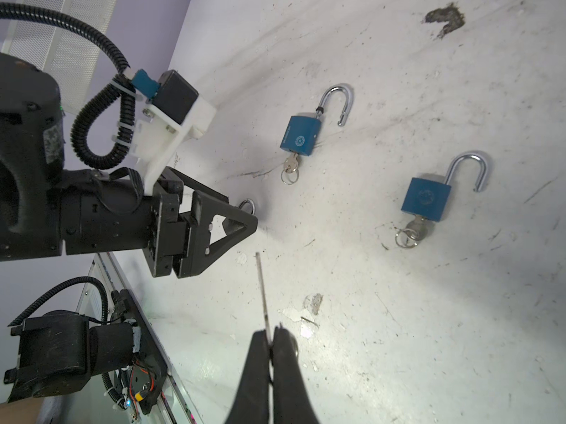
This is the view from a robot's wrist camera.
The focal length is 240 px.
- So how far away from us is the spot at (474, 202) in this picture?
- roughly 0.168 m
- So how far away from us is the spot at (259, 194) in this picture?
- roughly 0.284 m
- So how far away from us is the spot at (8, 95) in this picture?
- roughly 0.103 m
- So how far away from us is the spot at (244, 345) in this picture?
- roughly 0.259 m
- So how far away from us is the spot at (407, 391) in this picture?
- roughly 0.172 m
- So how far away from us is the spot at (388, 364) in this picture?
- roughly 0.181 m
